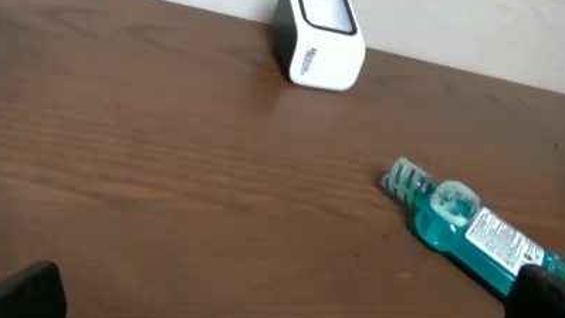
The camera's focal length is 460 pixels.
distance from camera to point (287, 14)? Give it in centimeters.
Somewhere near 50.5 cm.
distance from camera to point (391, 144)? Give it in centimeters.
Somewhere near 48.7 cm.
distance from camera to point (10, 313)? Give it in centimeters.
Somewhere near 8.0 cm.
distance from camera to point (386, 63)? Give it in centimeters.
Somewhere near 64.9 cm.
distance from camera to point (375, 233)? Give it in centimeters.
Somewhere near 37.3 cm.
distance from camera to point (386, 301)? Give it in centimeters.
Somewhere near 32.5 cm.
